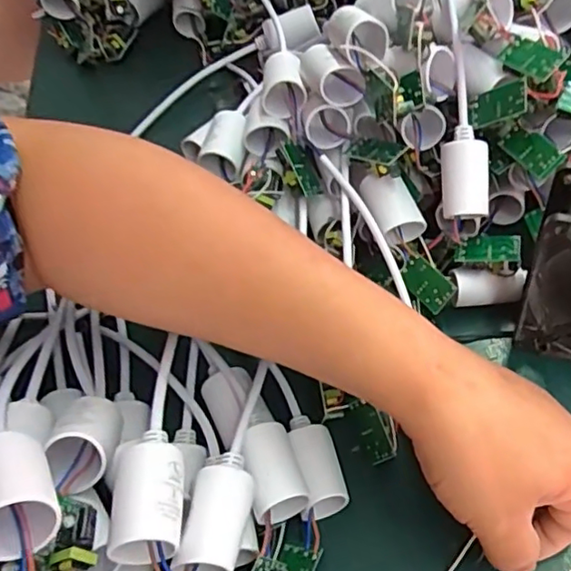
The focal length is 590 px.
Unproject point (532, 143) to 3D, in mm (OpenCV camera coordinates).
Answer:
(150, -85, 338)

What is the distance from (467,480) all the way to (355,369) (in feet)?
0.215

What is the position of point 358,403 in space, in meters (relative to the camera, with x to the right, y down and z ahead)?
(0.042, 0.067, 0.321)

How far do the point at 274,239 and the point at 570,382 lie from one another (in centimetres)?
19.6

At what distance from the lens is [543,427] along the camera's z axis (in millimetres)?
222

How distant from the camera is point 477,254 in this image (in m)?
0.337

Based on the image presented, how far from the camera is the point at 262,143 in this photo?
16.33 inches

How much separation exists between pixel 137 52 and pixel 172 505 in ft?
1.569

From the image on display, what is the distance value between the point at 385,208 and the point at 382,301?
0.128 m

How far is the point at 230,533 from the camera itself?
0.246 metres

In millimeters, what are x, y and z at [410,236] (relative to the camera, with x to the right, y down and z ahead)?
(81, -30, 365)

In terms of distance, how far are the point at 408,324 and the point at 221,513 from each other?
0.367 ft

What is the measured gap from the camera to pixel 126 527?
0.776 ft

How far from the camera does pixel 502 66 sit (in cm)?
33.8

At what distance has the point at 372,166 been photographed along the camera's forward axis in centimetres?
36.4

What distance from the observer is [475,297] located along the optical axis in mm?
350

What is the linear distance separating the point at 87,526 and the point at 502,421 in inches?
6.71

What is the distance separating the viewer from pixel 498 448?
21.9 cm
